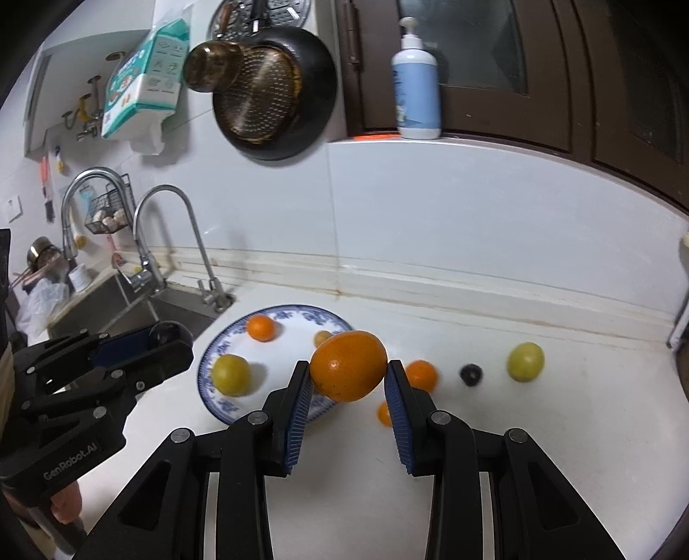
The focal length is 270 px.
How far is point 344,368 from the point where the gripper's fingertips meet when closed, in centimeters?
2.1

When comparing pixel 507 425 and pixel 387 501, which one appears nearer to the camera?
pixel 387 501

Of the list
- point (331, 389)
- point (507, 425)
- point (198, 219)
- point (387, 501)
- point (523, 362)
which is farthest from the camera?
point (198, 219)

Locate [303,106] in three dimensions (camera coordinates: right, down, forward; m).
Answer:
(-0.056, -0.242, 0.272)

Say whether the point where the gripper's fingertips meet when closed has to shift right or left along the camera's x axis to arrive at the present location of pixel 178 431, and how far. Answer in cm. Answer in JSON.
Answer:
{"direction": "left", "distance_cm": 5.5}

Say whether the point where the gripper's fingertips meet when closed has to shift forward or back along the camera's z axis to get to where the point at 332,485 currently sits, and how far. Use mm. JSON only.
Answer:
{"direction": "forward", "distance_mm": 69}

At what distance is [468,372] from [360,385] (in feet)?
0.69

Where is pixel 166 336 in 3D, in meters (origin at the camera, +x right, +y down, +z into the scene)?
(-0.109, 0.024, 0.132)

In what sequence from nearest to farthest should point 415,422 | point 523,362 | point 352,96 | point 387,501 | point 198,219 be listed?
point 415,422, point 387,501, point 523,362, point 352,96, point 198,219

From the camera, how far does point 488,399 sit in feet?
0.84

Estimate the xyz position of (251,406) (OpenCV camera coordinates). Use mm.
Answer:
(-109, 124, 270)

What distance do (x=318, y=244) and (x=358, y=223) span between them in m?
0.08

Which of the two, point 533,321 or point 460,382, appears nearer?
point 460,382

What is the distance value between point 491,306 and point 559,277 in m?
0.12

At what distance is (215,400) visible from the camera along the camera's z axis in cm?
27.0

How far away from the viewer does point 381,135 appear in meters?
0.34

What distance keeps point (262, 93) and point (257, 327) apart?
12.88 inches

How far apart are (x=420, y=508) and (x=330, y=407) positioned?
139 millimetres

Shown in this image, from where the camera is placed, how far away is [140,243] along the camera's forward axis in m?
0.50

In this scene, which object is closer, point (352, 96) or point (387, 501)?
point (387, 501)

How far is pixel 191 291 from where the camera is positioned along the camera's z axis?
21.06 inches

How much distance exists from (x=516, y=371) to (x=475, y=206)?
214 millimetres

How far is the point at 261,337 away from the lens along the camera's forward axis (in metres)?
0.35

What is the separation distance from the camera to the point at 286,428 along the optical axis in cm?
7.6

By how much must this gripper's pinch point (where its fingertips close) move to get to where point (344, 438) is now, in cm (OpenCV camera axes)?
(-0.4, 10.4, 11.0)

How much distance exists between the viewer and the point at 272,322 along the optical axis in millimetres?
362

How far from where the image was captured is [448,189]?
30.8 cm
